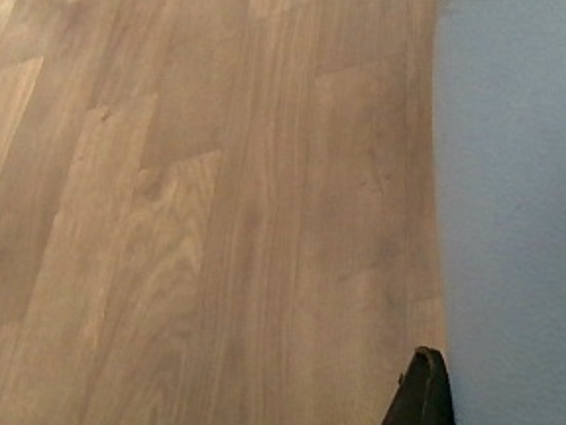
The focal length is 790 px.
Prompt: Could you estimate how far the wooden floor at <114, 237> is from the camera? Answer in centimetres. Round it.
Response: 86 cm

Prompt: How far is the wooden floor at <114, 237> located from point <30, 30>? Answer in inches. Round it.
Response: 18 in

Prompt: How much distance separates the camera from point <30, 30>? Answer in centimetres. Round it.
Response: 117 cm

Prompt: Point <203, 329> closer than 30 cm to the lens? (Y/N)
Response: N

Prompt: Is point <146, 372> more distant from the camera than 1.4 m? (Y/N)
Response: N

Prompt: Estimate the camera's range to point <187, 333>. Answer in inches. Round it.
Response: 29 in

